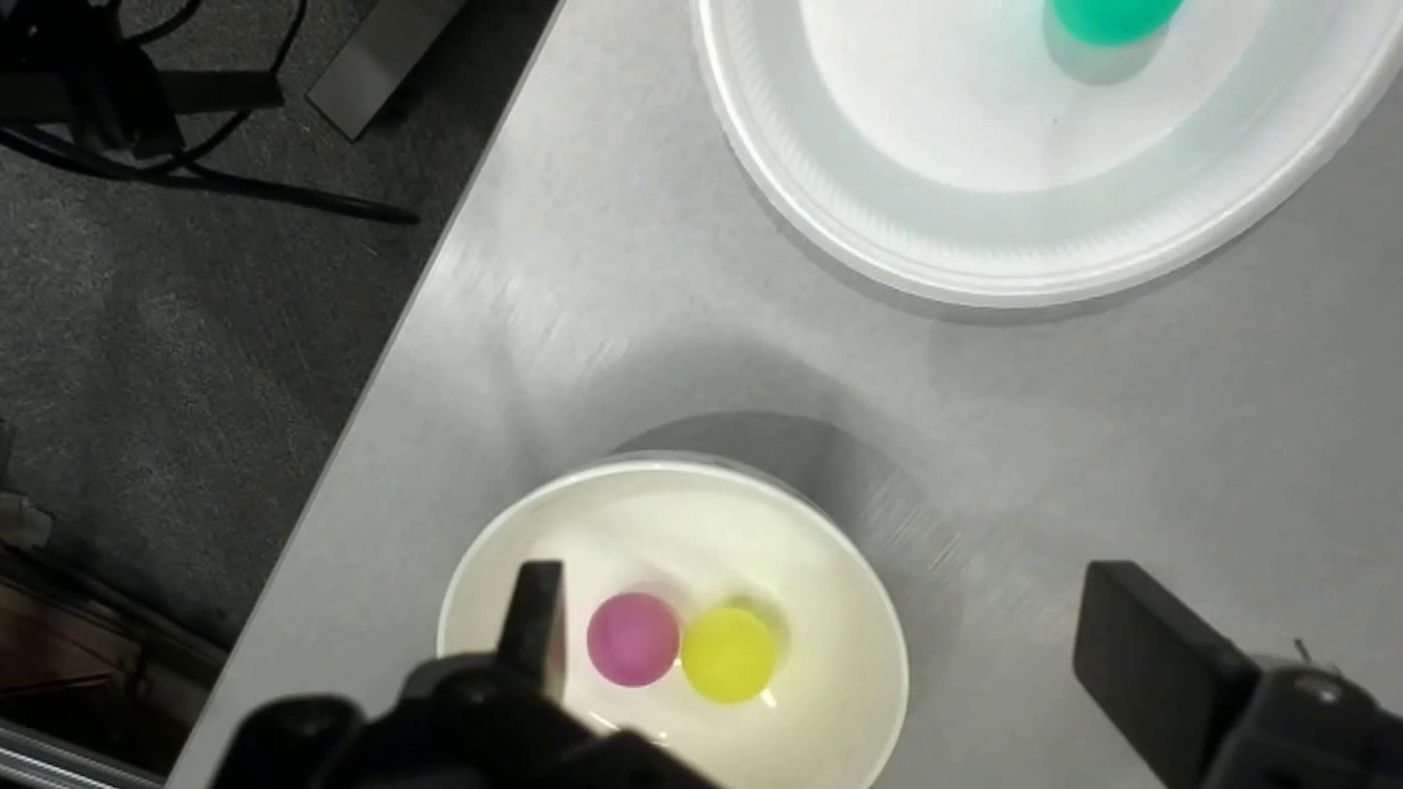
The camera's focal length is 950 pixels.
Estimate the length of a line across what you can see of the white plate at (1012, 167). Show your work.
True size ≈ 19.1 cm
Edge pixels: (737, 153), (1332, 153)
Size in the image = 1332 − 737 = 595 px
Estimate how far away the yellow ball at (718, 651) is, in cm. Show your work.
True size ≈ 4.0 cm
Edge pixels: (682, 639), (774, 670)
Size in the image = √((774 − 682)² + (670 − 639)²) = 97 px
Depth = focal length × true size ÷ size in the image = 950 × 4.0 ÷ 97 = 39.2 cm
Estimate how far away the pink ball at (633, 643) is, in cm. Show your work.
True size ≈ 3.9 cm
Edge pixels: (633, 592), (633, 685)
Size in the image = 685 − 592 = 93 px
Depth = focal length × true size ÷ size in the image = 950 × 3.9 ÷ 93 = 39.8 cm
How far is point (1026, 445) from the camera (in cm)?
38.2
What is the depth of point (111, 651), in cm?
138.1
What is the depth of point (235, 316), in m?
1.255
